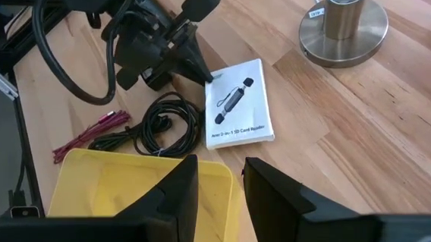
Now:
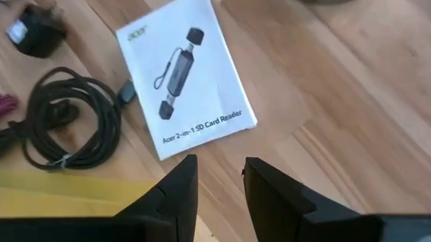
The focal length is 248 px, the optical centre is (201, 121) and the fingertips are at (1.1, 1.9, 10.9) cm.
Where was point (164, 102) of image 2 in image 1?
[219, 114]
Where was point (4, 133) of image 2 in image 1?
[121, 133]
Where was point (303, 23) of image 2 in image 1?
[323, 77]
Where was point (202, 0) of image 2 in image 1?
[257, 64]
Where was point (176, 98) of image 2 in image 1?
[227, 112]
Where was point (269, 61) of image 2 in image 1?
[301, 97]
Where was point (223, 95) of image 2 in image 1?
[255, 115]
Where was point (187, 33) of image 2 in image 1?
[244, 80]
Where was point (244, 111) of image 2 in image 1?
[266, 126]
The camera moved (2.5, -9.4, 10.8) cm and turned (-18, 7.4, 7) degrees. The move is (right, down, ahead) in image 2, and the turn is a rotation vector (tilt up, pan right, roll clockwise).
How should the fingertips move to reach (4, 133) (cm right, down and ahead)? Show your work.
Same point in image 1: (121, 133)
Lens distortion: small
Without the rotation = (121, 133) rotated by (18, -7.4, -7) degrees = (78, 65)
Parallax in x = 78 - 4 = 74 px
Pixels from centre = 78 - 201 = -123 px
Depth = (focal length * move right - pixels from centre * move ahead) / parallax = (248 * 2.5 - (-123) * 10.8) / 74 = (620 - (-1328.4)) / 74 = 1948.4 / 74 = 26.3 cm
Right of the camera ~ -21.2 cm
Down from the camera ~ 1.3 cm
From the fingertips = (right, down, depth) - fingertips = (-21.2, 1.3, 26.3) - (1.1, 1.9, 10.9) = (-22.3, -0.6, 15.4) cm
Between the fingers? no
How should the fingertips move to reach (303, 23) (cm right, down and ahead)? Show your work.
Same point in image 1: (323, 77)
Lens distortion: small
Without the rotation = (323, 77) rotated by (18, -7.4, -7) degrees = (286, -20)
Parallax in y = -20 - 23 = -43 px
Pixels from centre = -20 - 121 = -141 px
Depth = (focal length * move down - pixels from centre * move ahead) / parallax = (248 * (-9.4) - (-141) * 10.8) / (-43) = (-2331.2 - (-1522.8)) / (-43) = -808.4 / (-43) = 18.8 cm
Right of the camera = (x - centre x) * depth / focal length = (303 - 201) * 18.8 / 248 = 7.7 cm
Down from the camera = (y - centre y) * depth / focal length = (23 - 121) * 18.8 / 248 = -7.4 cm
From the fingertips = (right, down, depth) - fingertips = (7.7, -7.4, 18.8) - (1.1, 1.9, 10.9) = (6.6, -9.3, 7.9) cm
Between the fingers? no
